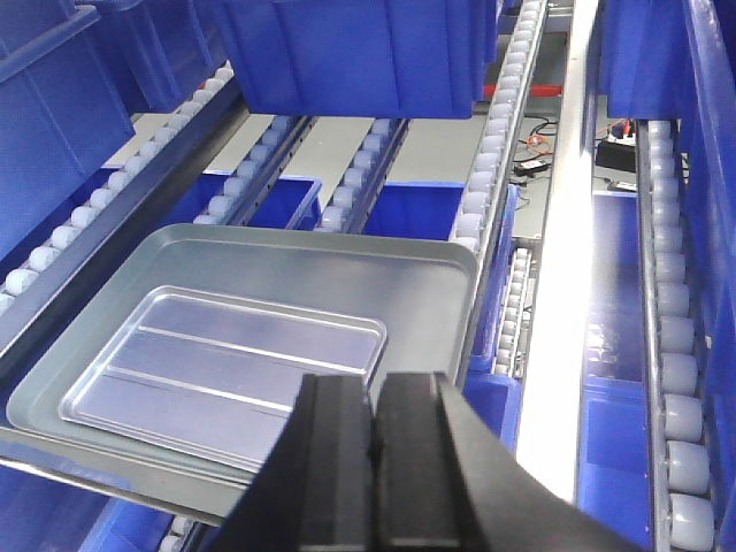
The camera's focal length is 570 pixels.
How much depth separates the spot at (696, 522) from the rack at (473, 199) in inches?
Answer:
10.8 in
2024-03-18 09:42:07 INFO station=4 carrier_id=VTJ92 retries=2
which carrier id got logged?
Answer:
VTJ92
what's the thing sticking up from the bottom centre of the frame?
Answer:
black gripper fingers
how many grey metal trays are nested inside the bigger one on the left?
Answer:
one
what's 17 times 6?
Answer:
102
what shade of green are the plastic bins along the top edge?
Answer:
blue
